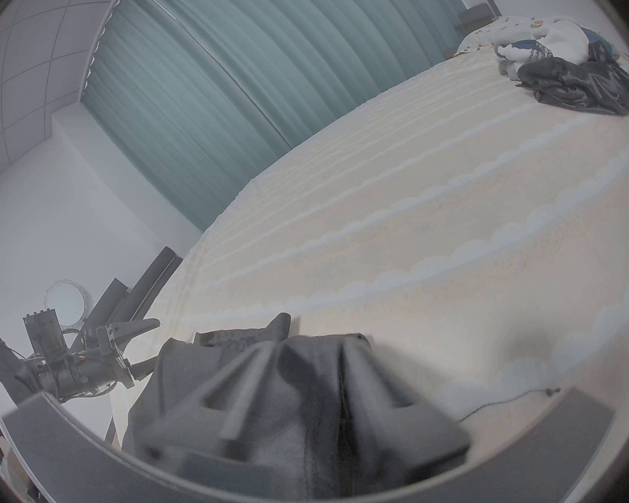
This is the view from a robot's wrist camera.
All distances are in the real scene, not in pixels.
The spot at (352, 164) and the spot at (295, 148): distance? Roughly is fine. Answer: 85 cm
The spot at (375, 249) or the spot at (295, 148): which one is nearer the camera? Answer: The spot at (375, 249)
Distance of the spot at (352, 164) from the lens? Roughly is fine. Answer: 32 cm
